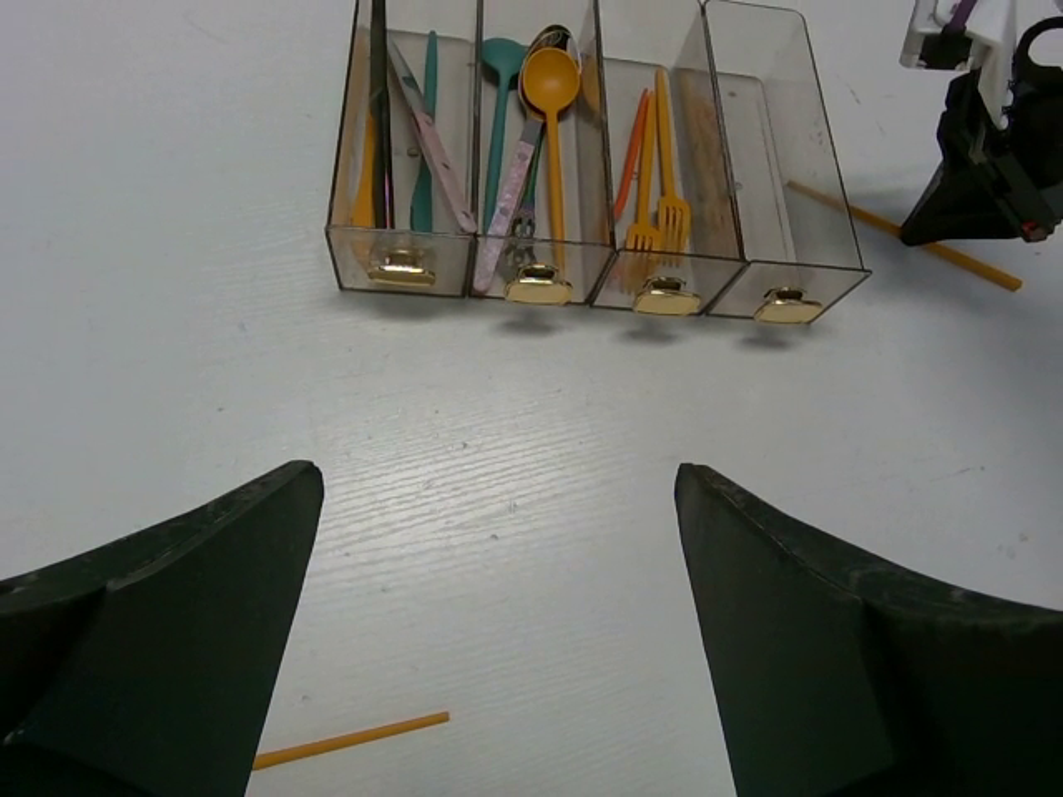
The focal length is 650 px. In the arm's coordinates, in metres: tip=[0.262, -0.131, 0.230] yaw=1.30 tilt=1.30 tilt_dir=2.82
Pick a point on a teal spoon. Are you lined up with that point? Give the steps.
Teal spoon: at (422, 191)
Where the gripper would land if it went straight down: (437, 596)
Gap right in the image ~ -0.024 m
Gap up in the image ~ 0.256 m
Image right, in the arm's axes = (cos(yaw), sin(yaw)) = (cos(1.30), sin(1.30)) = (0.267, 0.964)
Image up, in the arm's axes = (-sin(yaw), cos(yaw)) = (-0.964, 0.267)
Move = gap right * image right + gap up * image up = -0.024 * (0.267, 0.964) + 0.256 * (-0.964, 0.267) = (-0.253, 0.045) m
Goal = tip + move = (0.262, -0.131) + (-0.253, 0.045) = (0.009, -0.086) m
Distance to move = sqrt((-0.253)**2 + 0.045**2) = 0.257 m
Lined up (within 0.02 m)? 0.257 >= 0.02, so no
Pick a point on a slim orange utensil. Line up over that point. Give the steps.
Slim orange utensil: at (643, 100)
Where the gripper would land if it went straight down: (437, 596)
Gap right in the image ~ 0.133 m
Gap up in the image ~ 0.361 m
Image right, in the arm's axes = (cos(yaw), sin(yaw)) = (cos(1.30), sin(1.30)) = (0.267, 0.964)
Image up, in the arm's axes = (-sin(yaw), cos(yaw)) = (-0.964, 0.267)
Move = gap right * image right + gap up * image up = 0.133 * (0.267, 0.964) + 0.361 * (-0.964, 0.267) = (-0.312, 0.225) m
Goal = tip + move = (0.262, -0.131) + (-0.312, 0.225) = (-0.050, 0.094) m
Distance to move = sqrt((-0.312)**2 + 0.225**2) = 0.385 m
Lined up before moving (within 0.02 m)? 0.385 >= 0.02, so no
